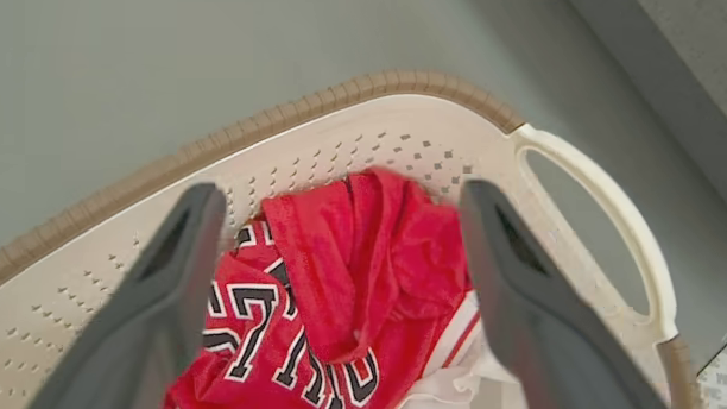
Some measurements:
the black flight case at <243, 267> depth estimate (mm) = not in view
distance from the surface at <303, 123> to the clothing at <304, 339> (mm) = 119
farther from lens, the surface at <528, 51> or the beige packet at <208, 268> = beige packet not visible
